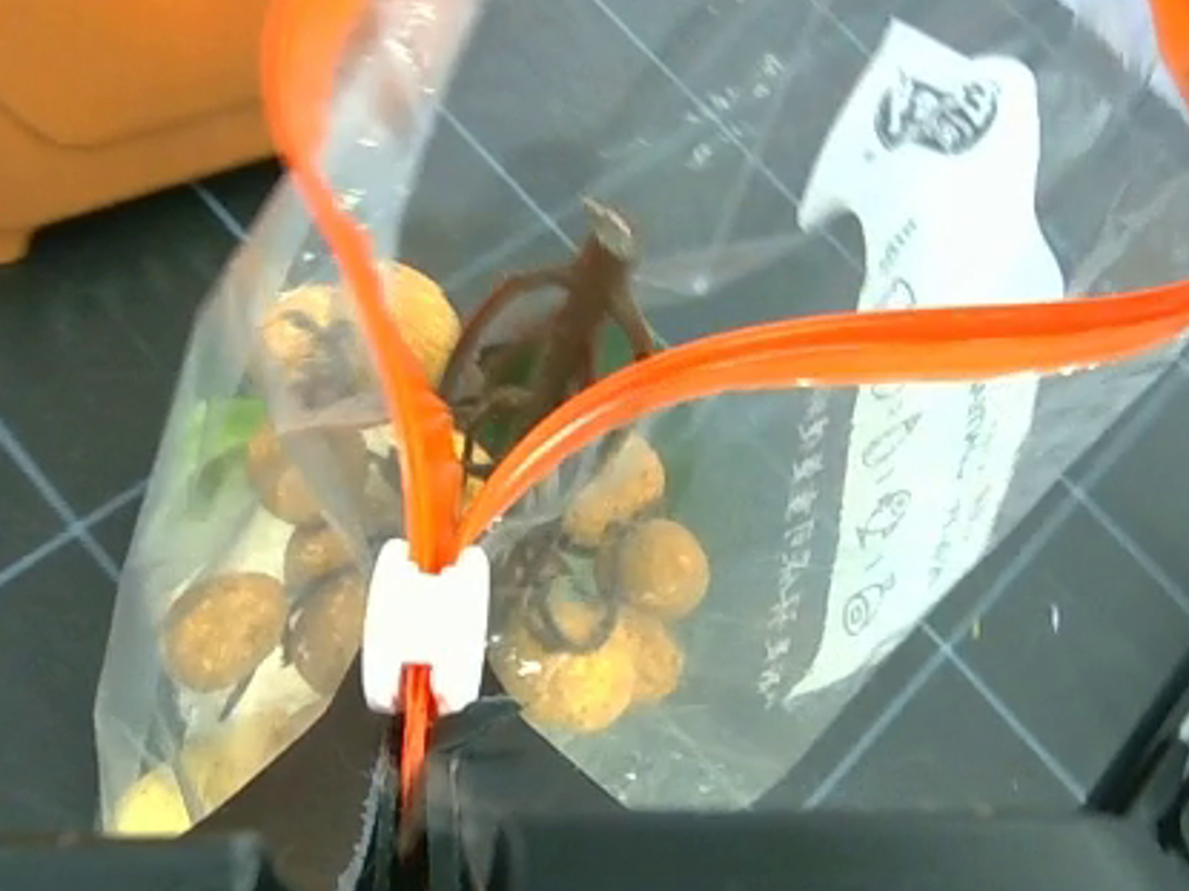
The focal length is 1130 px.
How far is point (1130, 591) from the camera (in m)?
0.439
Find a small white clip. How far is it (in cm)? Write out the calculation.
Location: (425, 617)
Edges: (364, 623), (487, 633)
Apparent size = sqrt((487 - 364)^2 + (633 - 623)^2) = 123 px
Physical size: about 1.2 cm
Depth = focal length * physical size / apparent size = 1130 * 1.2 / 123 = 11.0 cm
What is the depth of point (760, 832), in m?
0.034
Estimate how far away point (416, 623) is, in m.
0.107
